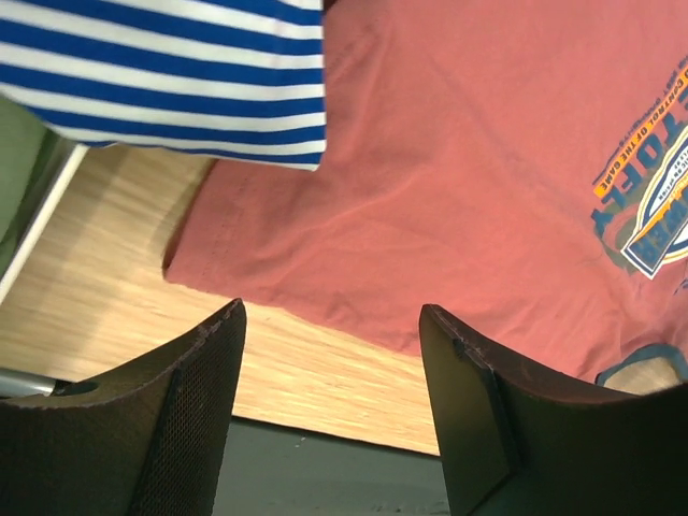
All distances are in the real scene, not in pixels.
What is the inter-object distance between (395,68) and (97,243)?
15.6cm

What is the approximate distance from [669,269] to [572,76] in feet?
0.829

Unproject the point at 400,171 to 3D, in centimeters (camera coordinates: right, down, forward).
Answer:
(3.0, -4.7, 22.5)

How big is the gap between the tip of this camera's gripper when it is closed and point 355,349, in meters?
0.127

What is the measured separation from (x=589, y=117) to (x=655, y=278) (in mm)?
212

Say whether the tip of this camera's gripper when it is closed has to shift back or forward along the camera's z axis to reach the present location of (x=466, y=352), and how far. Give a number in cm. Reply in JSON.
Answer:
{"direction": "back", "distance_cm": 5.0}

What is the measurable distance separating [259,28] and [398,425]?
28.9cm

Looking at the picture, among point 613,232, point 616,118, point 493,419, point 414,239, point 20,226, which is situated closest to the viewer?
point 493,419

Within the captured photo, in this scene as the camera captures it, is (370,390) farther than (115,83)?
Yes

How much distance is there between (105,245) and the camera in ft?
0.599

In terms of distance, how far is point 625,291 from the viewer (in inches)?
14.80

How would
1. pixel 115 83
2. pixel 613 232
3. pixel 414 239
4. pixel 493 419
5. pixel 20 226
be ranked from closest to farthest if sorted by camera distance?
1. pixel 493 419
2. pixel 115 83
3. pixel 20 226
4. pixel 414 239
5. pixel 613 232

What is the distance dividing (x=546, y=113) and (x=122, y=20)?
23.0 cm

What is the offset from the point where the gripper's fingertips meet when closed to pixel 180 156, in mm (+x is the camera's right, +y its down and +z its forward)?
(-66, -62, 28)

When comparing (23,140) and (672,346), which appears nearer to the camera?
(23,140)

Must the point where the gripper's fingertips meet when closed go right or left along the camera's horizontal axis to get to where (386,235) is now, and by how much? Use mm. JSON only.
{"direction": "right", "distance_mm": 27}

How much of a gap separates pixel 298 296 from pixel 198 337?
0.406 feet

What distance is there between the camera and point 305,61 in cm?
14.0

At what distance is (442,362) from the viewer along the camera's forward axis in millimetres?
119

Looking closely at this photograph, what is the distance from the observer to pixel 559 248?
310mm

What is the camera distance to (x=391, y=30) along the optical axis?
19.1 centimetres

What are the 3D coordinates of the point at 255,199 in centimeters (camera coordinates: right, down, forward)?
(-4.2, -2.8, 19.7)

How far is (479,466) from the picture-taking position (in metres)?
0.089

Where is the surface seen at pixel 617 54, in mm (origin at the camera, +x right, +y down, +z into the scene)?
(164, -124, 251)

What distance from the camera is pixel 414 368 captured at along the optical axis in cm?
30.2

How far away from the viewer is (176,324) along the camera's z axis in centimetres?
21.3

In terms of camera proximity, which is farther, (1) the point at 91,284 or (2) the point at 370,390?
(2) the point at 370,390
